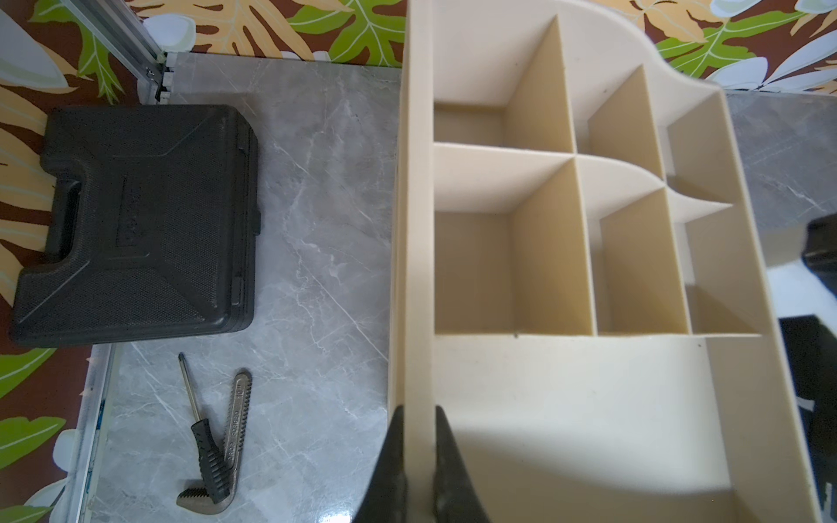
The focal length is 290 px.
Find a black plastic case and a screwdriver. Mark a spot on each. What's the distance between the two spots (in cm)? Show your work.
Black plastic case: at (146, 271), depth ≈ 27.8 cm
Screwdriver: at (210, 456), depth ≈ 28.9 cm
Gap across the image ≈ 17.9 cm
Depth gap = 28.9 - 27.8 = 1.1 cm
Total distance = √(gap across the image² + depth gap²) = √(17.9² + 1.1²) = 17.9 cm
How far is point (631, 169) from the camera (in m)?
0.128
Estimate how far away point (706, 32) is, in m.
0.413
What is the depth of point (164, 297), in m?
0.275
